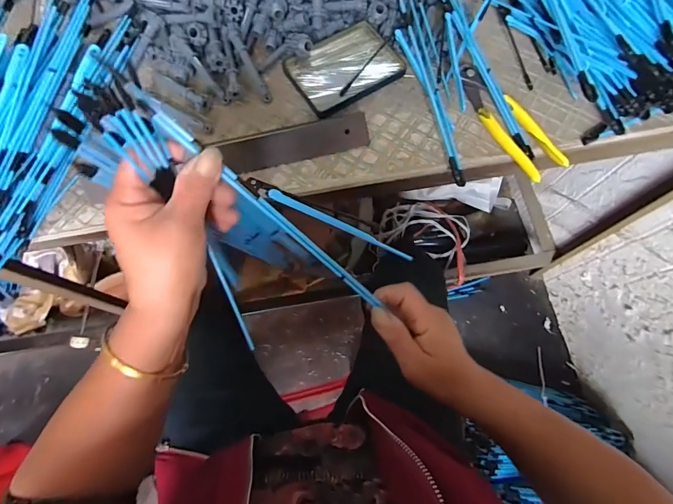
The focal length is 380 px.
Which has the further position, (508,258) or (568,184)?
(508,258)

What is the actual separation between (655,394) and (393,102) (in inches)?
33.91

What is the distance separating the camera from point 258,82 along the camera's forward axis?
0.46m

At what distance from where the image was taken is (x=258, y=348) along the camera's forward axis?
115.3cm

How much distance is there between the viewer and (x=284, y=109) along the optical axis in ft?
1.51

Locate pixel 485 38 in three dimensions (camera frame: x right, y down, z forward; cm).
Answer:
(19.4, -27.8, 49.2)

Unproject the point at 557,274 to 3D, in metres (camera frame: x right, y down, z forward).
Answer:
(0.657, 0.067, 1.125)

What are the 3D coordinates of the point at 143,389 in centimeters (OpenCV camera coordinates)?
(-13.9, 10.0, 27.3)

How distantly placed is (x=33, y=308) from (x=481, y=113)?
1291 millimetres

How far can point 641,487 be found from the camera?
0.29 metres

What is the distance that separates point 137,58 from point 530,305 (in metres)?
1.15

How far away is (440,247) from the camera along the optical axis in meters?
1.15

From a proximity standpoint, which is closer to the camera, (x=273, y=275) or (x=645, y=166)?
(x=645, y=166)

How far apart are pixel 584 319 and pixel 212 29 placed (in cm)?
109.2

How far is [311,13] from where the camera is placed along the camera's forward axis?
0.46 metres

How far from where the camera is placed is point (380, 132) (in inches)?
17.51

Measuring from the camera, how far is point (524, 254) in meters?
1.16

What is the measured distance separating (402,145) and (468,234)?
0.83 m

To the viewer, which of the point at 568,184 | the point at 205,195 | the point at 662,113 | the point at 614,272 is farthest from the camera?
the point at 568,184

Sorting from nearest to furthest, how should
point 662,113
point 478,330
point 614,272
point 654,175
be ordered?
1. point 662,113
2. point 654,175
3. point 614,272
4. point 478,330

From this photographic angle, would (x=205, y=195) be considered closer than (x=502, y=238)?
Yes

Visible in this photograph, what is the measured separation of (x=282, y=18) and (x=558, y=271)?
1027 mm

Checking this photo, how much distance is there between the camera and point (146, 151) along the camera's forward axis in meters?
0.24
